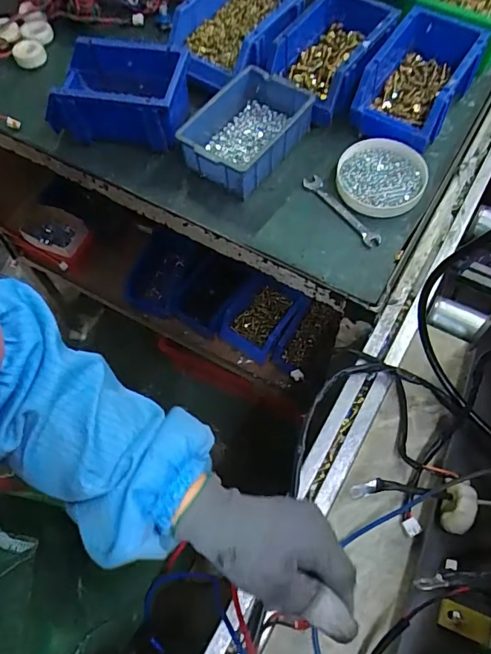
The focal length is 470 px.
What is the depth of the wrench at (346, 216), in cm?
56.0
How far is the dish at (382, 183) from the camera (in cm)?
56.5
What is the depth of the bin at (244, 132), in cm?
59.2
